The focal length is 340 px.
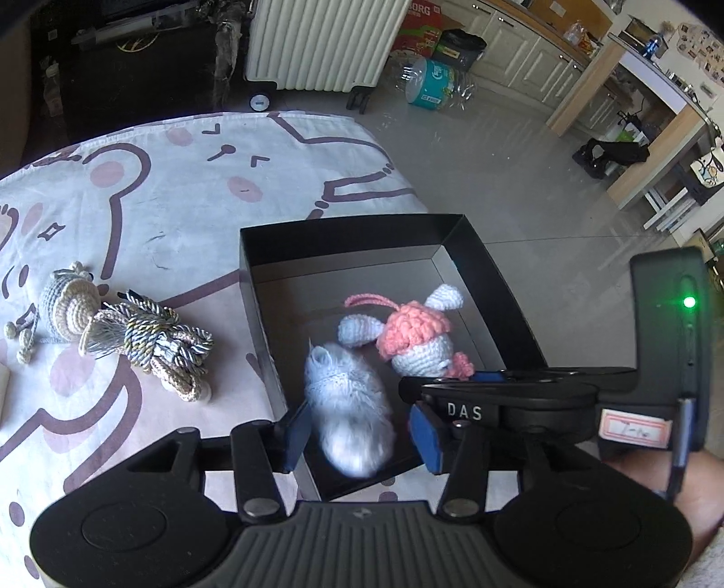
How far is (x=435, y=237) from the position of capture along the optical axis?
306 mm

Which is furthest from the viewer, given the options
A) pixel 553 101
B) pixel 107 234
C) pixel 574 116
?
pixel 553 101

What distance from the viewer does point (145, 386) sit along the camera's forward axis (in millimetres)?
206

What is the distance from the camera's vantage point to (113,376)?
0.199m

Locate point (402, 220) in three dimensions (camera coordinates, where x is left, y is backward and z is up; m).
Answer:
(-0.035, -0.271, 0.092)

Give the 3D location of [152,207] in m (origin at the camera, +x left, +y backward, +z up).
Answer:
(0.205, -0.271, 0.121)

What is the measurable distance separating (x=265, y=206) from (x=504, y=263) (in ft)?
1.752

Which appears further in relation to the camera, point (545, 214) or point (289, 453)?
point (545, 214)

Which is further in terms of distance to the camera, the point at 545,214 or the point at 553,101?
the point at 553,101

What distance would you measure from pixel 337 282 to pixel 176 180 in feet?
0.694

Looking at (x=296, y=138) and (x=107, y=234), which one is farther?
(x=296, y=138)

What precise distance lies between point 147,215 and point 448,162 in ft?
2.448

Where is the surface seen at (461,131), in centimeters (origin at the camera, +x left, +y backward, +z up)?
(-32.0, -90.5, 63.2)

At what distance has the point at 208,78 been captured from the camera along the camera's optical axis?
1.658 feet

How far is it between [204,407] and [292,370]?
7.1cm

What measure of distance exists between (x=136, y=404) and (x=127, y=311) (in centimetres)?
6.6

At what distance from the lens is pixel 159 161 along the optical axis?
0.297 meters

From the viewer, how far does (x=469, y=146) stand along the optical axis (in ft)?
2.854

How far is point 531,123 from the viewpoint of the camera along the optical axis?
1.265 m

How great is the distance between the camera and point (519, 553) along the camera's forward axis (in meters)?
0.044

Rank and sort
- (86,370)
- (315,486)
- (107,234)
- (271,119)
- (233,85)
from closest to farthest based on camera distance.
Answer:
1. (315,486)
2. (86,370)
3. (107,234)
4. (271,119)
5. (233,85)

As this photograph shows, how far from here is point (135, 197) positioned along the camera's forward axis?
27.0cm

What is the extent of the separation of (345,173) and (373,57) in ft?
1.834
